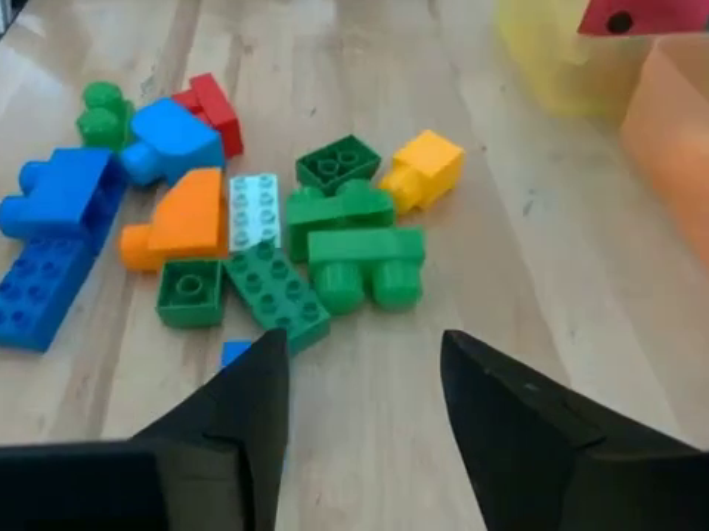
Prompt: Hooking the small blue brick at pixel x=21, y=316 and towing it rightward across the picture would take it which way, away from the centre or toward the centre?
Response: toward the centre

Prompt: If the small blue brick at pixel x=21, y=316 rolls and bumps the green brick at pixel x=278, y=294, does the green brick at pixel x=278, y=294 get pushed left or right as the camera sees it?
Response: right

